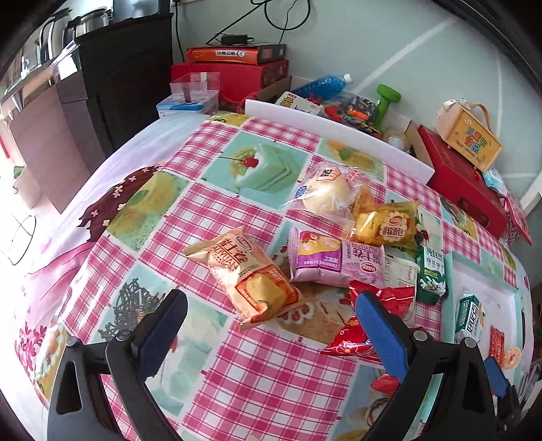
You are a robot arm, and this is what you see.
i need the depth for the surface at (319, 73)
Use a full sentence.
Looking through the camera, the surface at (319, 73) is about 496 mm away.
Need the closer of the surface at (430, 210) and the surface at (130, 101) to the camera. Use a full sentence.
Depth-wise, of the surface at (430, 210) and the surface at (130, 101), the nearer is the surface at (430, 210).
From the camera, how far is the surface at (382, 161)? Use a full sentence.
The estimated depth of the surface at (382, 161) from the camera is 340 mm.
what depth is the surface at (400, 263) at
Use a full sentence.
The range from the camera to the surface at (400, 263) is 206 mm.
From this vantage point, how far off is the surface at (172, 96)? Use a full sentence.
The z-distance from the camera to the surface at (172, 96) is 399 mm.
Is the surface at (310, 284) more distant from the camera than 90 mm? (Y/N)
Y.
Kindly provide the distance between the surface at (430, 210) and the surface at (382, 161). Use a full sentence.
The distance separating the surface at (430, 210) and the surface at (382, 161) is roughly 130 mm.
